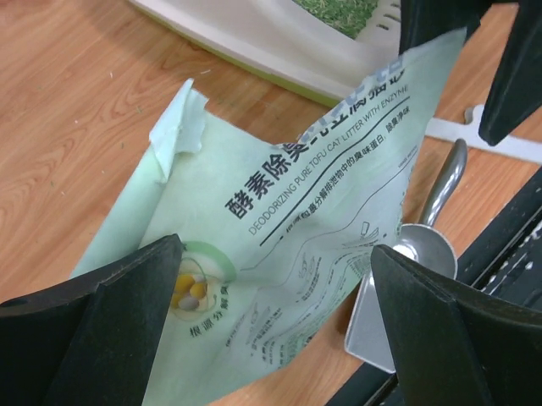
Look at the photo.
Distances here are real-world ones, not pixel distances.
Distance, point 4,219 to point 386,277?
39.4 centimetres.
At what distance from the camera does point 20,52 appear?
36.7 centimetres.
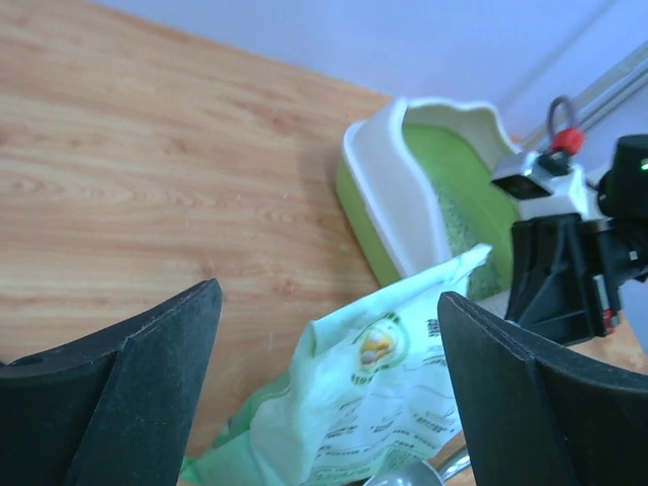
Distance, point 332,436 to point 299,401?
5.6 centimetres.
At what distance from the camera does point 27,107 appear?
43.4 centimetres.
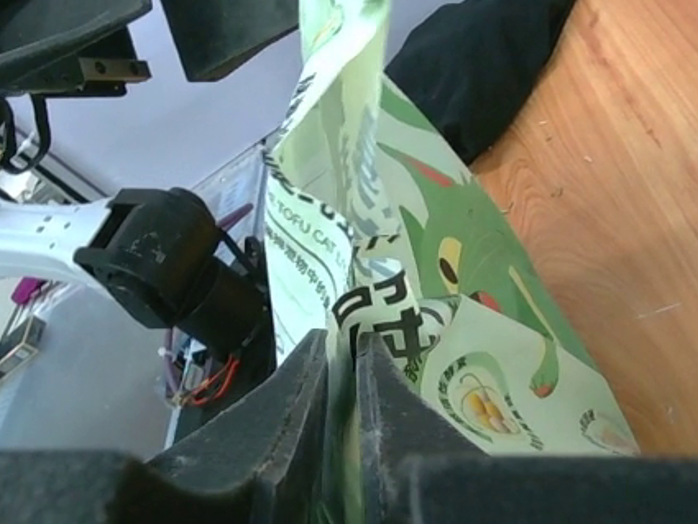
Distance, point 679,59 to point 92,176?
68.0 centimetres.
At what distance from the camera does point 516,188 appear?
43.3 centimetres.
